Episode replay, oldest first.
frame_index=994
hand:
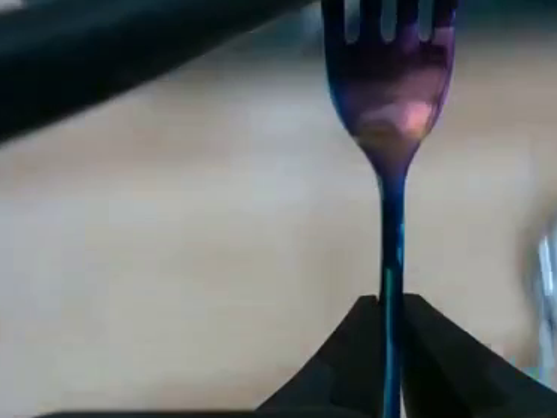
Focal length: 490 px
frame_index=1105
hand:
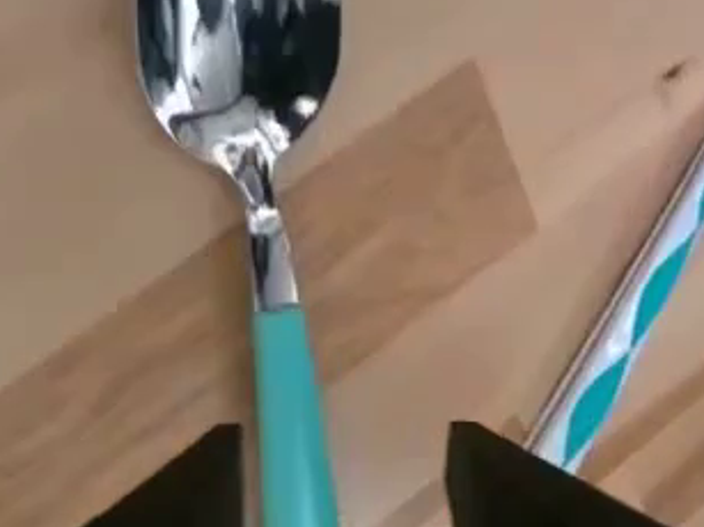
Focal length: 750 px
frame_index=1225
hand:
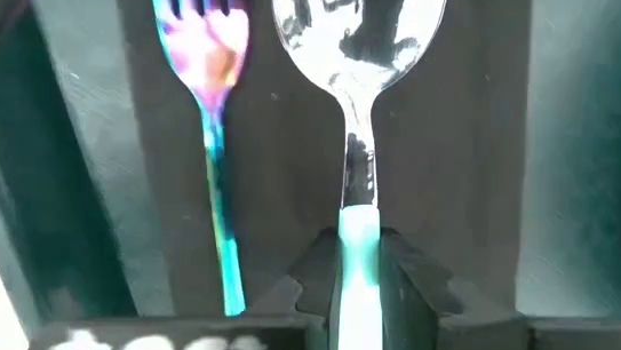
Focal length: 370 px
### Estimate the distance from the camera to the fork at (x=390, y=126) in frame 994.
Around 95mm

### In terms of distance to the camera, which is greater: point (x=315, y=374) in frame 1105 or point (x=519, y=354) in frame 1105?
Point (x=519, y=354) in frame 1105

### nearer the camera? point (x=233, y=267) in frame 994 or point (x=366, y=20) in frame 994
Point (x=366, y=20) in frame 994

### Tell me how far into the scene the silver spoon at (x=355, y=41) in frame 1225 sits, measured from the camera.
Around 95mm

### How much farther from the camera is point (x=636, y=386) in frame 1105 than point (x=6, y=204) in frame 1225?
120mm

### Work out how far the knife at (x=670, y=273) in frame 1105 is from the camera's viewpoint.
Around 200mm

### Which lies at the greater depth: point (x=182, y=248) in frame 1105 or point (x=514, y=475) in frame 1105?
Point (x=182, y=248) in frame 1105

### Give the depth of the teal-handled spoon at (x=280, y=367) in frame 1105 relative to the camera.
Around 150mm

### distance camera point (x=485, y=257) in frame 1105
Around 181mm

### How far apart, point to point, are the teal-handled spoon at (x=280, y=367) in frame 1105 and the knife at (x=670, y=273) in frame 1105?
Around 111mm

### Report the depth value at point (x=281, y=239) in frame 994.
Around 212mm

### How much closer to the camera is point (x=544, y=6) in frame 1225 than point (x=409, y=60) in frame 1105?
41mm

